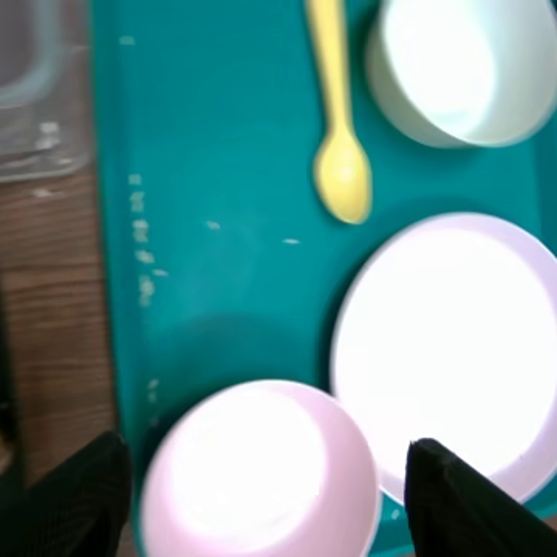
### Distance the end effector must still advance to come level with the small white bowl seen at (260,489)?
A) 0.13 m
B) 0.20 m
A) 0.13 m

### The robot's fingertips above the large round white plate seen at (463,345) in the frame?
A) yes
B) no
B) no

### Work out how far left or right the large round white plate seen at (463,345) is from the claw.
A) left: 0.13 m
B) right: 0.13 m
B) right: 0.13 m

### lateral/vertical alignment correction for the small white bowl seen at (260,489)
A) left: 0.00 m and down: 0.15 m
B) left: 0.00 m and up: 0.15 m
A) left: 0.00 m and down: 0.15 m

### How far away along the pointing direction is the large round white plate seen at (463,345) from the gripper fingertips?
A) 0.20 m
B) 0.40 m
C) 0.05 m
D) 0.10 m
A) 0.20 m

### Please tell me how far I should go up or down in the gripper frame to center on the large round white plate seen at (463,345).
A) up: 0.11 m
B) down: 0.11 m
B) down: 0.11 m

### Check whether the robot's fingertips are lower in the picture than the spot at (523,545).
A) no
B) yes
A) no

